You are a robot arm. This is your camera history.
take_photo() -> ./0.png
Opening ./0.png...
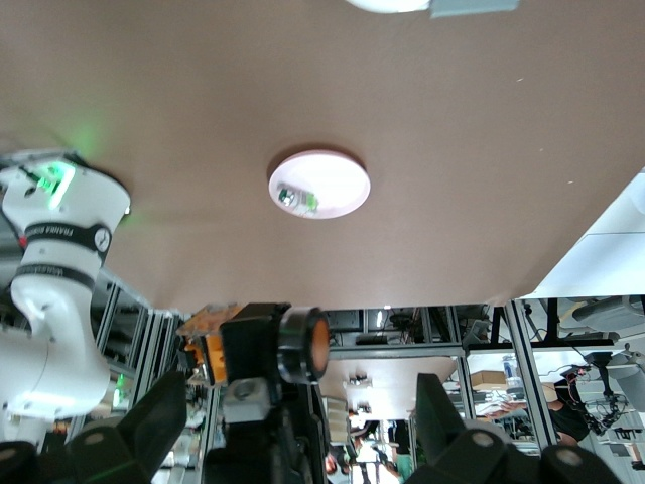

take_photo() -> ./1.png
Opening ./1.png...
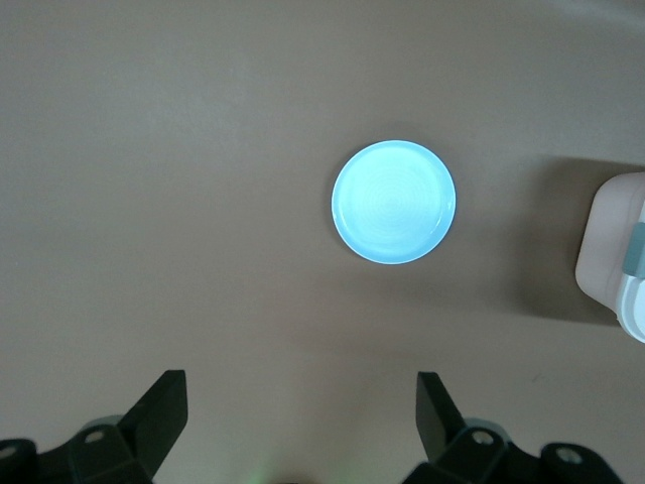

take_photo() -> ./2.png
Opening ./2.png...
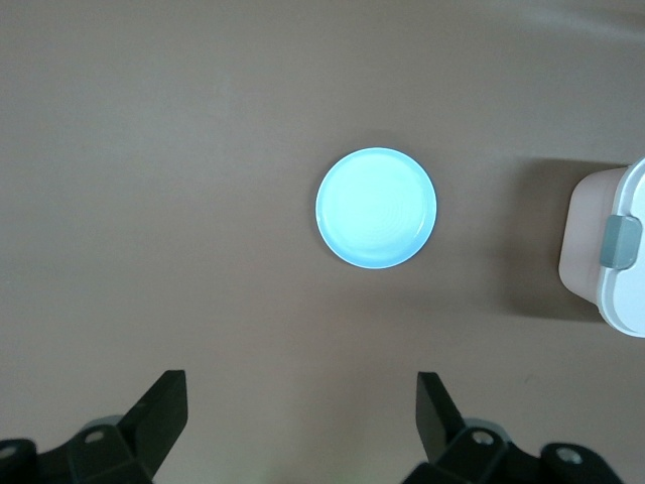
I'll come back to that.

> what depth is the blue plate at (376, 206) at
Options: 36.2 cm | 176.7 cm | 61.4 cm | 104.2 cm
61.4 cm
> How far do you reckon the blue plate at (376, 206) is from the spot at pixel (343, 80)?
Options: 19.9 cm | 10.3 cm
19.9 cm
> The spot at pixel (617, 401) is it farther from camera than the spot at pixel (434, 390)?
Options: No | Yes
Yes
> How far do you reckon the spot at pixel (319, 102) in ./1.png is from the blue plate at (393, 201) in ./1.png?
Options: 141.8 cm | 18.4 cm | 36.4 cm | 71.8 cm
18.4 cm
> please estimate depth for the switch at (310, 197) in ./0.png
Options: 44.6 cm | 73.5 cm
73.5 cm
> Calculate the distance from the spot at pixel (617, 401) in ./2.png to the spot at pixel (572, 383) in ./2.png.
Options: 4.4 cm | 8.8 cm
8.8 cm
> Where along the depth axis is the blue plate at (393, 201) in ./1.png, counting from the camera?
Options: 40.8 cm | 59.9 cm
59.9 cm
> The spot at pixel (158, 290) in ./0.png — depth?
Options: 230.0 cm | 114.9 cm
114.9 cm
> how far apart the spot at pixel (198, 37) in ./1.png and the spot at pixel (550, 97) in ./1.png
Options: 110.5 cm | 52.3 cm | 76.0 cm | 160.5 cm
52.3 cm
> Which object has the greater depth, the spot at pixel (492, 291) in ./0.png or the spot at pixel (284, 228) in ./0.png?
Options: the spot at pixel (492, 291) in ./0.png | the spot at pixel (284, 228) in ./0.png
the spot at pixel (492, 291) in ./0.png
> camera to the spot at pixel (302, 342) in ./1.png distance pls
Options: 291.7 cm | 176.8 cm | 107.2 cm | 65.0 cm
65.0 cm
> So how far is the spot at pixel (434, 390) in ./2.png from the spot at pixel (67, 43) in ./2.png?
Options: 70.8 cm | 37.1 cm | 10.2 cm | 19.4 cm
70.8 cm
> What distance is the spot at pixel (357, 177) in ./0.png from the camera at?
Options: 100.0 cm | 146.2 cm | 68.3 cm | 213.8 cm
68.3 cm
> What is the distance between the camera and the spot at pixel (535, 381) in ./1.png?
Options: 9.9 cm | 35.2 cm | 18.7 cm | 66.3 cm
66.3 cm
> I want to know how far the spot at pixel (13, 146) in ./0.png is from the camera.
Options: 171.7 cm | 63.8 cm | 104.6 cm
63.8 cm
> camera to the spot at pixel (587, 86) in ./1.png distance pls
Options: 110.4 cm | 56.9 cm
56.9 cm
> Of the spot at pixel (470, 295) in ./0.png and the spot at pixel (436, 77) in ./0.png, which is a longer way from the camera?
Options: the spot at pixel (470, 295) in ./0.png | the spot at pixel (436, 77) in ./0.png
the spot at pixel (470, 295) in ./0.png
